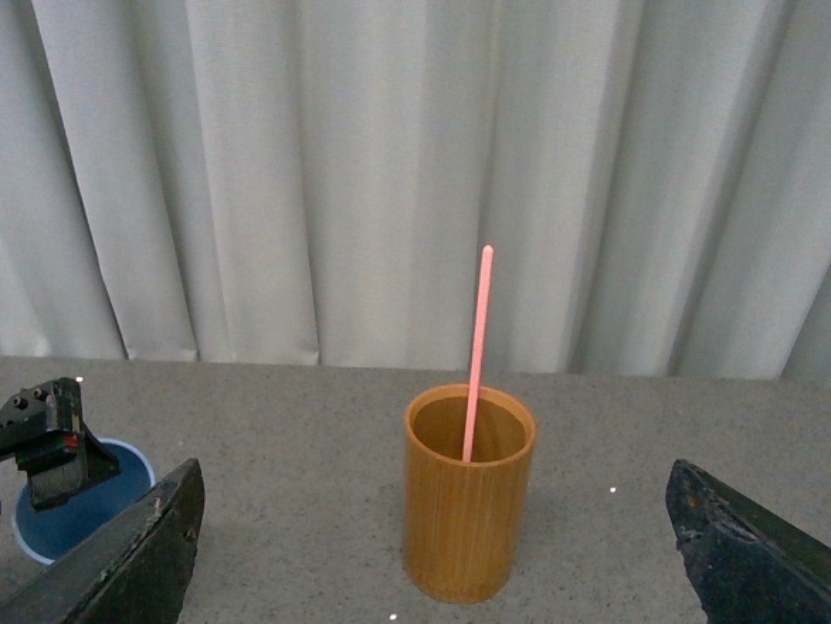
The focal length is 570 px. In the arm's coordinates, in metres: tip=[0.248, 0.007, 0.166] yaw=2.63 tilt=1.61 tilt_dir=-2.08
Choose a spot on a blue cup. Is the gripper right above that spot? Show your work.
Blue cup: pixel (44, 542)
Spot straight below the gripper: below the picture
Gap right in the picture ≈ -0.208 m
Gap up in the picture ≈ 0.155 m
Picture right, in the arm's axes = (cos(yaw), sin(yaw)) = (cos(2.63), sin(2.63)) = (-0.872, 0.490)
Picture up, in the arm's axes = (-sin(yaw), cos(yaw)) = (-0.490, -0.872)
Move = gap right × picture right + gap up × picture up = -0.208 × (-0.872, 0.490) + 0.155 × (-0.490, -0.872) = (0.105, -0.237) m
Target = tip + move = (0.248, 0.007) + (0.105, -0.237) = (0.353, -0.230) m
Distance to move = √(0.105² + (-0.237)²) = 0.259 m
Lined up (within 0.02 m)? 0.259 ≥ 0.02, so no
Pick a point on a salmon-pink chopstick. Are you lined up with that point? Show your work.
Salmon-pink chopstick: pixel (472, 382)
Spot straight below the gripper: below the picture
Gap right in the picture ≈ 0.050 m
Gap up in the picture ≈ 0.245 m
Picture right, in the arm's axes = (cos(yaw), sin(yaw)) = (cos(2.63), sin(2.63)) = (-0.872, 0.490)
Picture up, in the arm's axes = (-sin(yaw), cos(yaw)) = (-0.490, -0.872)
Move = gap right × picture right + gap up × picture up = 0.050 × (-0.872, 0.490) + 0.245 × (-0.490, -0.872) = (-0.164, -0.189) m
Target = tip + move = (0.248, 0.007) + (-0.164, -0.189) = (0.084, -0.182) m
Distance to move = √((-0.164)² + (-0.189)²) = 0.250 m
Lined up (within 0.02 m)? 0.250 ≥ 0.02, so no
